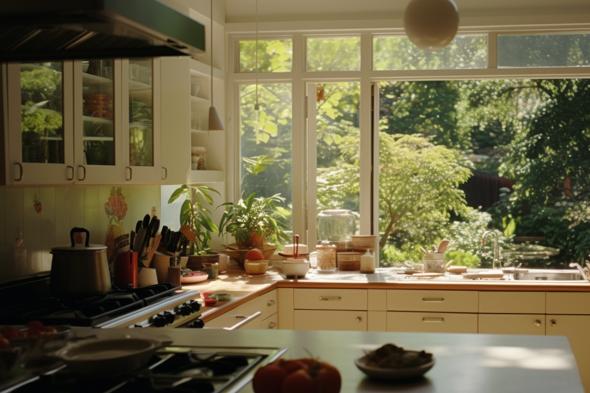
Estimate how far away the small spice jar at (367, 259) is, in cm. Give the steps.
Edge pixels: (368, 248), (367, 273)
Physical size ≈ 17.0 cm
Size in the image = √((368 - 367)² + (273 - 248)²) = 25 px
Focal length ≈ 650 px
Depth = focal length × physical size / size in the image = 650 × 17.0 / 25 = 442.0 cm
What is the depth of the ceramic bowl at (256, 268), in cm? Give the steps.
Edge pixels: (244, 265), (267, 265)
Physical size ≈ 15.4 cm
Size in the image = 267 - 244 = 23 px
Depth = focal length × physical size / size in the image = 650 × 15.4 / 23 = 435.2 cm
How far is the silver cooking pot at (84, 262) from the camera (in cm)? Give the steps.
Edge pixels: (80, 227), (80, 298)
Physical size ≈ 29.8 cm
Size in the image = 298 - 227 = 71 px
Depth = focal length × physical size / size in the image = 650 × 29.8 / 71 = 272.8 cm
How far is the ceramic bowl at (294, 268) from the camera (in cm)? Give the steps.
Edge pixels: (281, 267), (309, 267)
Physical size ≈ 18.0 cm
Size in the image = 309 - 281 = 28 px
Depth = focal length × physical size / size in the image = 650 × 18.0 / 28 = 417.9 cm
